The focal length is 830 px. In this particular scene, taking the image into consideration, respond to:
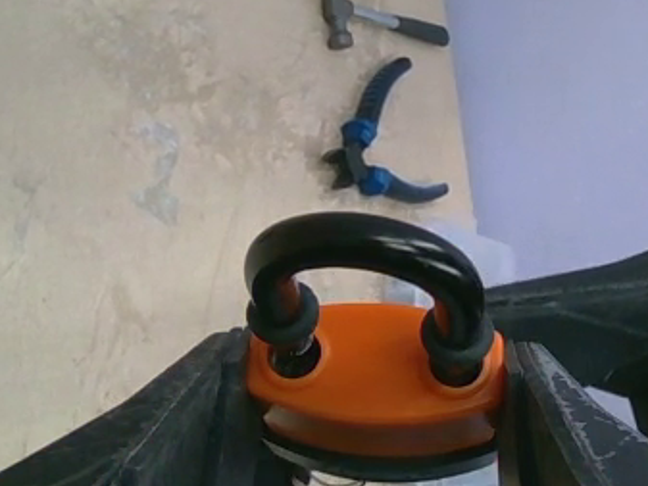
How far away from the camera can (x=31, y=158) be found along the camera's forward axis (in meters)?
0.41

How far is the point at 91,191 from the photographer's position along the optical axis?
431 mm

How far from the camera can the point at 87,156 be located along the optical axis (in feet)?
1.41

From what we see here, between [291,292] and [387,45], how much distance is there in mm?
564

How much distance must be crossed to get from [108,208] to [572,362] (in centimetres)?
31.0

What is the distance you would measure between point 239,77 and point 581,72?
0.34 metres

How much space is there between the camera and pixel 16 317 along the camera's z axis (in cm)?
39.2

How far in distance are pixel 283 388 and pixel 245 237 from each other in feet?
1.27

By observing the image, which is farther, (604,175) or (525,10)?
(525,10)

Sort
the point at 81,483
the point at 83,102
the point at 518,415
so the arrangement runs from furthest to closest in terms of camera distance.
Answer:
the point at 83,102 > the point at 518,415 > the point at 81,483

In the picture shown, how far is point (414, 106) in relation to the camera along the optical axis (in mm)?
677

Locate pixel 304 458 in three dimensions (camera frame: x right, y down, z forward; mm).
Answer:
(-3, 33, 130)

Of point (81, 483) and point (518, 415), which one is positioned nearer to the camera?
point (81, 483)

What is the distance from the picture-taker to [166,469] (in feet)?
0.30

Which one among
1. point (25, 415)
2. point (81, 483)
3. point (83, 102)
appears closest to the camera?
point (81, 483)

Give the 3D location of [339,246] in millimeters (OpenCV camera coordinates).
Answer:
(2, 0, 106)

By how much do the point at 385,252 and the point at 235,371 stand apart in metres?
0.03

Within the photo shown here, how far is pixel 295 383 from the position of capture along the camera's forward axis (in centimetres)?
12.8

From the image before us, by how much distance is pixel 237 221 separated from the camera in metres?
0.51

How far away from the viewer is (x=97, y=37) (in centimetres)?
44.3

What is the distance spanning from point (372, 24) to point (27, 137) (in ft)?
1.05

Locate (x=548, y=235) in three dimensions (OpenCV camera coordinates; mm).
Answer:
(207, -7, 739)
